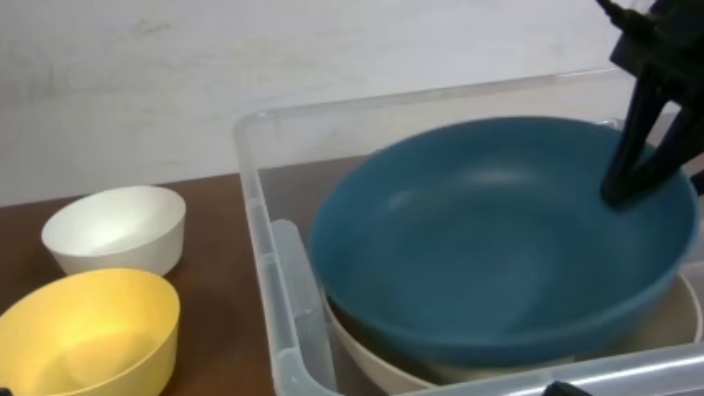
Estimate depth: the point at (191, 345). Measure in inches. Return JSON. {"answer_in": 14.1}
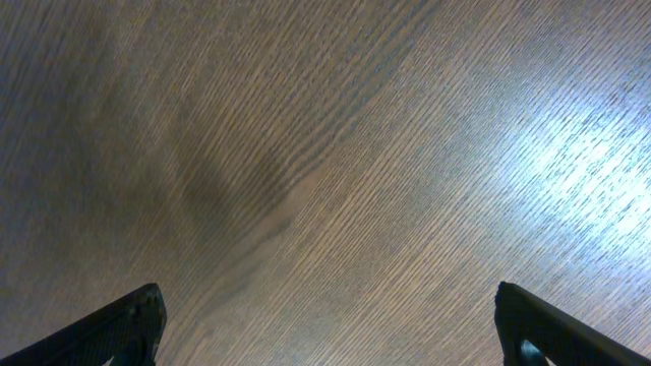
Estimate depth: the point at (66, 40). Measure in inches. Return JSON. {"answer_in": 7.5}
